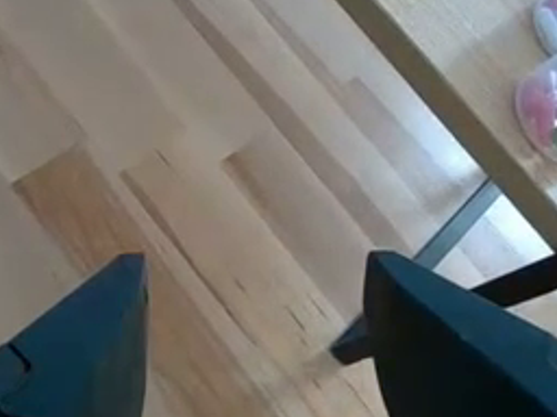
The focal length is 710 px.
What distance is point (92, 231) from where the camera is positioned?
0.990 ft

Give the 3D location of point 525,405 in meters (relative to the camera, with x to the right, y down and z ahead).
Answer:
(0.022, 0.018, 0.068)

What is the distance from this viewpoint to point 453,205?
414mm

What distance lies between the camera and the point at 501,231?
423 mm

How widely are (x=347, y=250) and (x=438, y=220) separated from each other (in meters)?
0.068

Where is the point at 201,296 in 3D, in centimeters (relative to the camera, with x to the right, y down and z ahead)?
(-3.5, 3.9, 31.6)

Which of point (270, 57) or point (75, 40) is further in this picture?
point (270, 57)

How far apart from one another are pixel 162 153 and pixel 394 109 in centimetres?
15.5

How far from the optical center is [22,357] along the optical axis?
6.9 cm

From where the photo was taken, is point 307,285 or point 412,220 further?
point 412,220

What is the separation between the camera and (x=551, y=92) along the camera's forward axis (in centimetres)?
21.3

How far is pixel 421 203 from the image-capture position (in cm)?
40.2

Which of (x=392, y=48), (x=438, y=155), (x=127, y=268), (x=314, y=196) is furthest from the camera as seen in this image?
(x=438, y=155)

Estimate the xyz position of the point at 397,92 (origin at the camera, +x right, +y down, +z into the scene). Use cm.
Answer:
(7.0, -7.0, 42.7)

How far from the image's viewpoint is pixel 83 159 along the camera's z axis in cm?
31.2

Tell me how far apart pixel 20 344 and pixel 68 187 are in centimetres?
24.2

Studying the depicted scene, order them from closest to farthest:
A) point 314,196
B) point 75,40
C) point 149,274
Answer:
point 149,274, point 75,40, point 314,196

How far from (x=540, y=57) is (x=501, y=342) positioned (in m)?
0.187

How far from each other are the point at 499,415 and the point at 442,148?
0.368m

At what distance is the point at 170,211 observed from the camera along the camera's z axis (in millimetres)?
324

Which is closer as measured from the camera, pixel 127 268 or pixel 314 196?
pixel 127 268

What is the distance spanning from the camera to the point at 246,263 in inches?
13.14

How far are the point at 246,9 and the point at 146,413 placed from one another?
228mm
